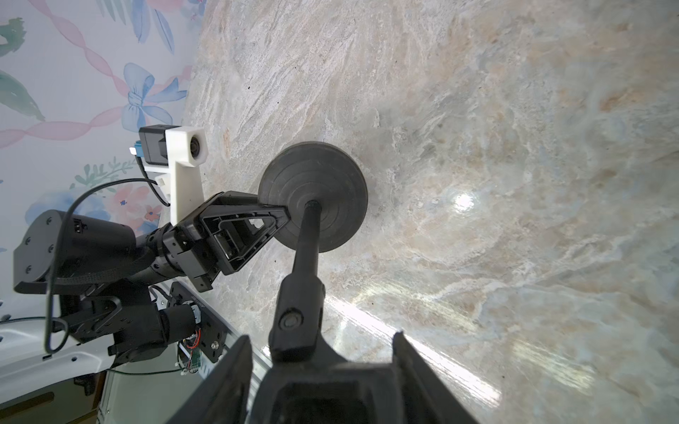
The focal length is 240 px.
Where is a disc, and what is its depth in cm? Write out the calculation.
Pixel: (312, 171)
Endpoints: (292, 146), (337, 247)
Size in the image = √((337 - 292)² + (247 - 146)²) = 111 px
Real size ≈ 10.7 cm
Depth = focal length × real size / size in the image = 240 × 10.7 / 111 = 23.1 cm
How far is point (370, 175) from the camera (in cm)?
32.6
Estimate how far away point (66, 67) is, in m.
0.472
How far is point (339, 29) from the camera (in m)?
0.369
